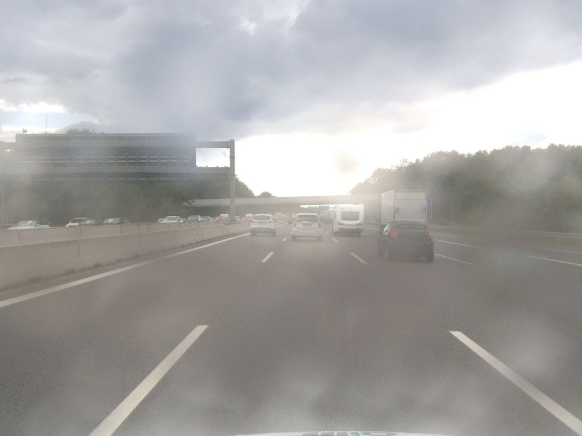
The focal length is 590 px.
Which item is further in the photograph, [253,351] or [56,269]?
[56,269]

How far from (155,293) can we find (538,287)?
833 centimetres

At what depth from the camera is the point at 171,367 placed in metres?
5.99

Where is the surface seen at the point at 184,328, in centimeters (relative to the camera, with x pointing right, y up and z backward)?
(-142, -141, -795)

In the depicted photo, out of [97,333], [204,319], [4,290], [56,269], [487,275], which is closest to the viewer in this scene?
[97,333]

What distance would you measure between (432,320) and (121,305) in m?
5.15

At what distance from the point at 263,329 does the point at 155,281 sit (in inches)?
255

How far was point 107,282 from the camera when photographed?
44.3ft

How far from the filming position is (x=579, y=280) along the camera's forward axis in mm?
14762

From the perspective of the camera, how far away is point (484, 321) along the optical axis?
28.8ft

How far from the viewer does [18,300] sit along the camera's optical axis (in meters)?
10.7

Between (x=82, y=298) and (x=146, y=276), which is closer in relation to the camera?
(x=82, y=298)

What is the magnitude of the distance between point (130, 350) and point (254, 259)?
1444 cm

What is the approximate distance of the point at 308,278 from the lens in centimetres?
1486

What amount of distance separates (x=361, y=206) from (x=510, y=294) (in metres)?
35.3

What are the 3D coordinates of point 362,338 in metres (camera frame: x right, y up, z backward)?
(0.90, -1.45, -7.36)

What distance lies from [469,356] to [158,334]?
3.92 m

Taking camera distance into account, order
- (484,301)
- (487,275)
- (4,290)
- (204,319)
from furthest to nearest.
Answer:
(487,275), (4,290), (484,301), (204,319)

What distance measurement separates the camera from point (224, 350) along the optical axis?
6835 mm

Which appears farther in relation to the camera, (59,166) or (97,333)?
(59,166)

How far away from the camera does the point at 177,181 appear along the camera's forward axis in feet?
231

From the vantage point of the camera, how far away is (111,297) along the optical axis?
11081 mm

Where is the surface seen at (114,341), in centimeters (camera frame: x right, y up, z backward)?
(-217, -145, -732)
